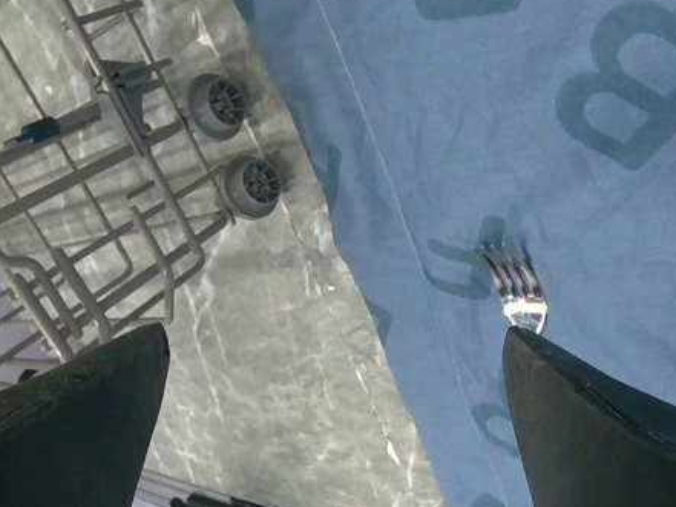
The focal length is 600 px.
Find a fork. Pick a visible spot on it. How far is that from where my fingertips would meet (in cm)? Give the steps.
Where the fingertips would meet: at (331, 342), depth ≈ 14.9 cm
Fork: at (517, 285), depth ≈ 28.9 cm
Ahead = object depth − fingertip depth = 28.9 − 14.9 = 14.0 cm
Right of the fingertips ≈ 8.4 cm
Down from the fingertips ≈ -1.0 cm
Total distance = √(ahead² + right² + down²) = √(14.0² + 8.4² + (-1.0)²) = 16.4 cm
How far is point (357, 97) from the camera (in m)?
0.285
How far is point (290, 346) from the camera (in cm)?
43.4
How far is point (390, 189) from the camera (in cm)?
30.1
